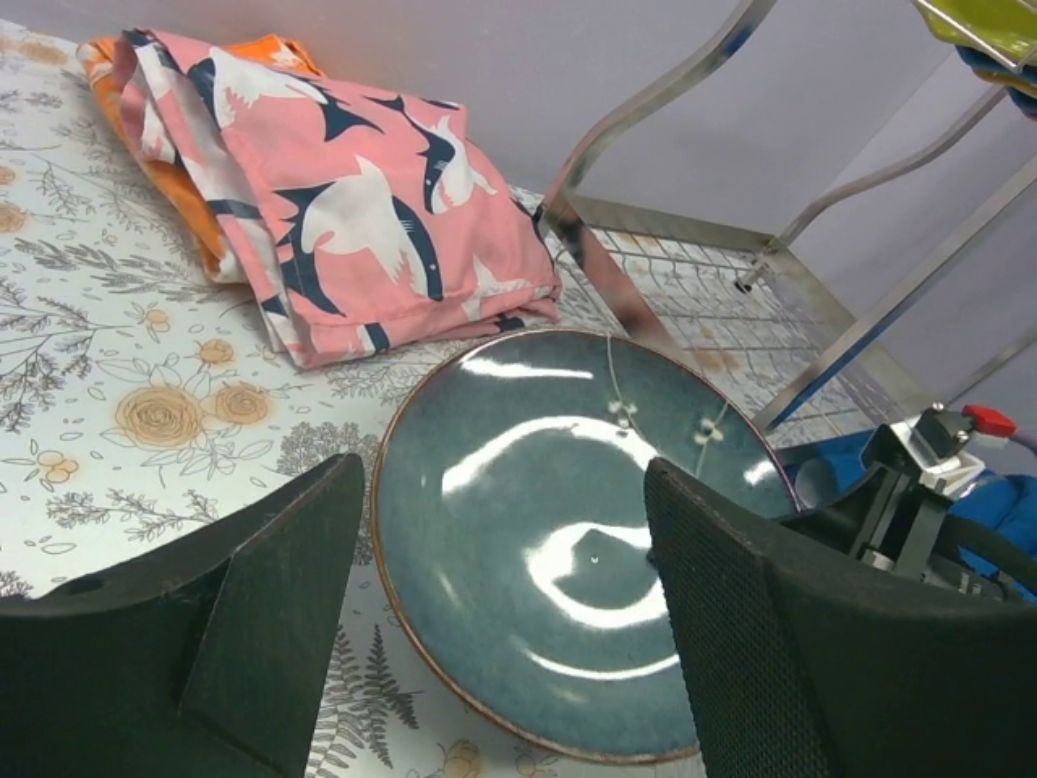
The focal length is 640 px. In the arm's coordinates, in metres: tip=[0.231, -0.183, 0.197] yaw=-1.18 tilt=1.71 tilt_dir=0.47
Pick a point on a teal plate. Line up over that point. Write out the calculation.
Teal plate: pixel (512, 542)
Spot straight below the gripper: (286, 733)
Gap right in the image ≈ 0.068 m
Gap up in the image ≈ 0.076 m
Image right, in the arm's axes = (cos(yaw), sin(yaw)) = (cos(-1.18), sin(-1.18)) = (0.381, -0.925)
Image up, in the arm's axes = (-sin(yaw), cos(yaw)) = (0.925, 0.381)
Move = gap right * image right + gap up * image up = 0.068 * (0.381, -0.925) + 0.076 * (0.925, 0.381) = (0.096, -0.034) m
New position = tip + move = (0.231, -0.183) + (0.096, -0.034) = (0.327, -0.217) m
Distance to move = sqrt(0.096^2 + (-0.034)^2) = 0.102 m
Lined up before the move (within 0.02 m)? 0.102 >= 0.02, so no
